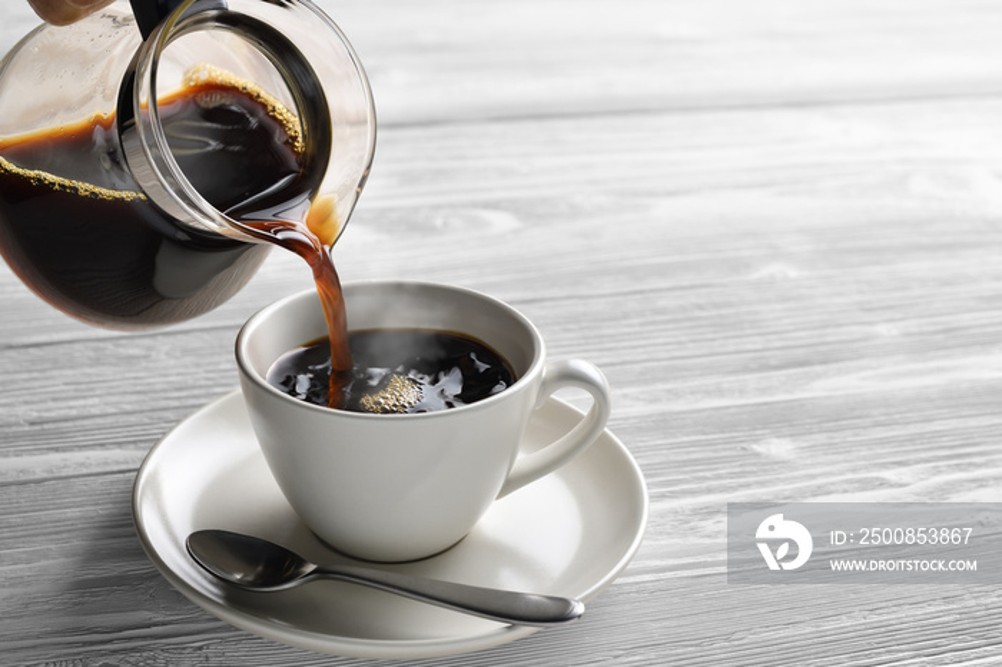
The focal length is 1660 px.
What is the longest dimension of the cup handle near x=576, y=434? Tell me briefly. -> Estimated 5.0 cm.
What is the longest dimension of the white saucer near x=361, y=619? Tell me briefly. -> Estimated 15.4 cm.
What is the longest dimension of the spoon handle near x=465, y=597? Tell me briefly. -> Estimated 7.5 cm.
What is the longest dimension of the metal spoon near x=297, y=570? Tell me briefly. -> Estimated 11.3 cm.
